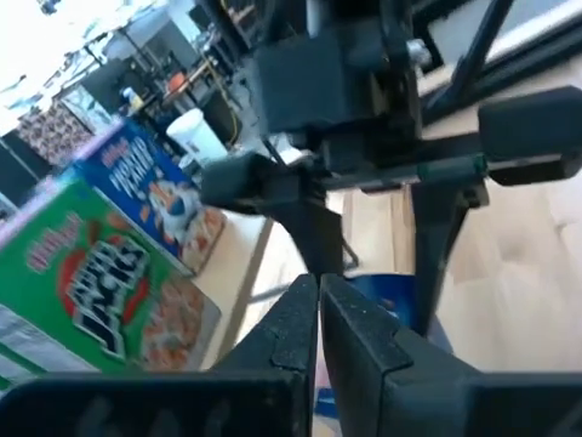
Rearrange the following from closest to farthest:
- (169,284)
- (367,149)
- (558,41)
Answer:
1. (367,149)
2. (169,284)
3. (558,41)

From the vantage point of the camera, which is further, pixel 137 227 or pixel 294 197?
pixel 137 227

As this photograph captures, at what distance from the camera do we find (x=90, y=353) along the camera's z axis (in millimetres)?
177

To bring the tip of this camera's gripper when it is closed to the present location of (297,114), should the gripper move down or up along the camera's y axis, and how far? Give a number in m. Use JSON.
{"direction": "up", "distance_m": 0.059}

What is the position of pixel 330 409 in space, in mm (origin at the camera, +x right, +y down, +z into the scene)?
(19, 92, 188)

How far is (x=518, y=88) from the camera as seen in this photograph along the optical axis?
1.657ft

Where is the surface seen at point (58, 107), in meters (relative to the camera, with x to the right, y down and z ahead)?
(-3.233, -1.542, 5.363)

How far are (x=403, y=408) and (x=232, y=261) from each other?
0.834ft

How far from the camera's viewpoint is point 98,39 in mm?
4836

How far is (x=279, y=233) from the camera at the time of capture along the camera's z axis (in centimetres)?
60.3

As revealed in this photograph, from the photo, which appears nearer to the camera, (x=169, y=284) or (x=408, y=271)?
(x=169, y=284)

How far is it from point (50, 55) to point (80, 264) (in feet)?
18.95

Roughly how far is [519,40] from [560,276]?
431 millimetres

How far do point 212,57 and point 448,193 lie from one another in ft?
17.41

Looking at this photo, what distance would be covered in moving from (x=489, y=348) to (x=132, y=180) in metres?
0.29

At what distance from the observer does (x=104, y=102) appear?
4.08 m

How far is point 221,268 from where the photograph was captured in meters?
0.30

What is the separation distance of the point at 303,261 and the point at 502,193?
27.5 centimetres

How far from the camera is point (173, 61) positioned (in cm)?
488.4

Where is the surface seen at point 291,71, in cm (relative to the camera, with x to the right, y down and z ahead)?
(0.0, -5.4, 14.5)

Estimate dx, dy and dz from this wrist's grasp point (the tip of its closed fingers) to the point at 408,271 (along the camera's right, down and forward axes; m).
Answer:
(0.107, 0.032, 0.279)

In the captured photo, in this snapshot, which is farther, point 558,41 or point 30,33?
point 30,33

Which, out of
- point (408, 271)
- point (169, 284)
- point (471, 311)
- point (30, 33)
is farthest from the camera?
point (30, 33)

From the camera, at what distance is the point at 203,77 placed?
485.8 centimetres

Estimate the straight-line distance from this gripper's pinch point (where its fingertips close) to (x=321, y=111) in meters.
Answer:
0.07

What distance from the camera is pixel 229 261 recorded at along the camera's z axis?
30.1 centimetres

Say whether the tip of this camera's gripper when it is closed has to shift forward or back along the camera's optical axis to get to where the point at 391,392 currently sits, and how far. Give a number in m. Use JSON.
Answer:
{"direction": "back", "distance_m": 0.055}
